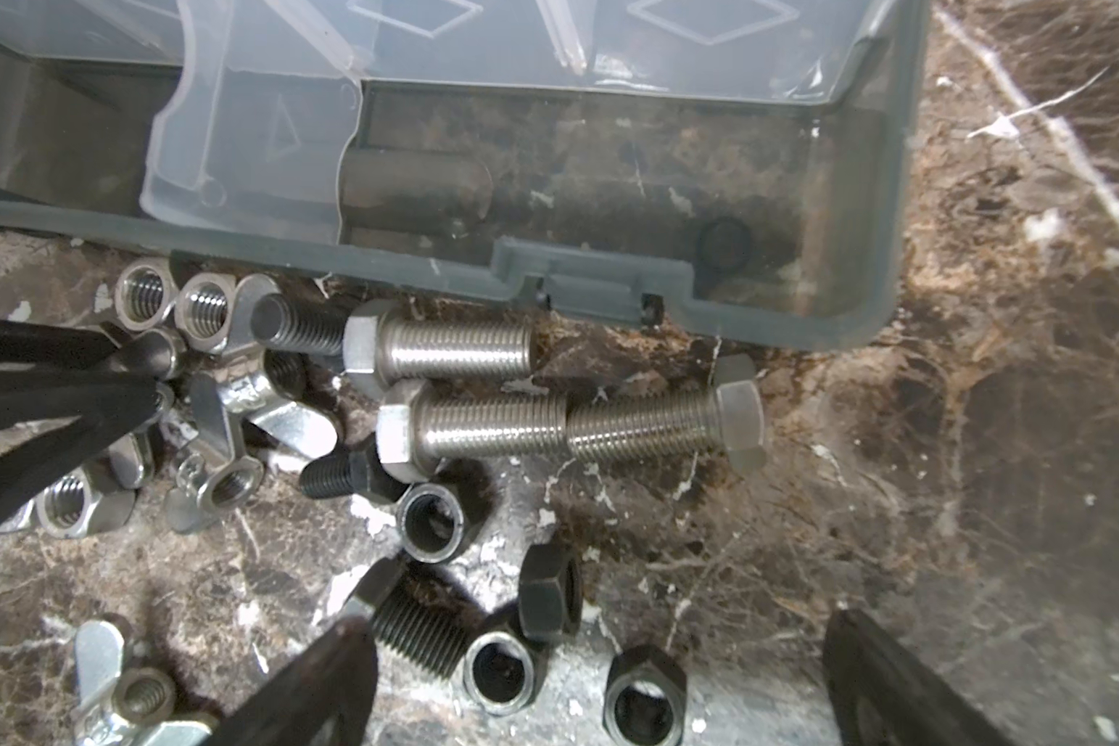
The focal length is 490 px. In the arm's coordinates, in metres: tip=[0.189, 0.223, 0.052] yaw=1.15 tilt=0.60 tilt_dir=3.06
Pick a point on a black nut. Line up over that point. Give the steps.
Black nut: pixel (547, 587)
Going straight down, the gripper lands at: (632, 568)
Offset right in the picture: about -0.018 m
Offset up in the picture: about 0.001 m
Picture right, in the arm's axes = (cos(yaw), sin(yaw)) = (cos(1.15), sin(1.15)) = (0.408, 0.913)
Picture up, in the arm's axes = (-sin(yaw), cos(yaw)) = (-0.913, 0.408)
Move = offset right * picture right + offset up * picture up = -0.018 * (0.408, 0.913) + 0.001 * (-0.913, 0.408) = (-0.008, -0.016) m
Target = tip + move = (0.189, 0.223) + (-0.008, -0.016) = (0.181, 0.207) m
Length of the move = sqrt((-0.008)^2 + (-0.016)^2) = 0.018 m
Lined up before moving (within 0.02 m)? 0.018 < 0.02, so yes
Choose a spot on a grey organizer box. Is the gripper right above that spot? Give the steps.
Grey organizer box: pixel (605, 206)
Going straight down, the gripper lands at: (632, 568)
Offset right in the picture: about -0.007 m
Offset up in the picture: about 0.098 m
Picture right, in the arm's axes = (cos(yaw), sin(yaw)) = (cos(1.15), sin(1.15)) = (0.408, 0.913)
Picture up, in the arm's axes = (-sin(yaw), cos(yaw)) = (-0.913, 0.408)
Move = offset right * picture right + offset up * picture up = -0.007 * (0.408, 0.913) + 0.098 * (-0.913, 0.408) = (-0.092, 0.034) m
Target = tip + move = (0.189, 0.223) + (-0.092, 0.034) = (0.097, 0.257) m
Length of the move = sqrt((-0.092)^2 + 0.034^2) = 0.098 m
Lined up (within 0.02 m)? 0.098 >= 0.02, so no
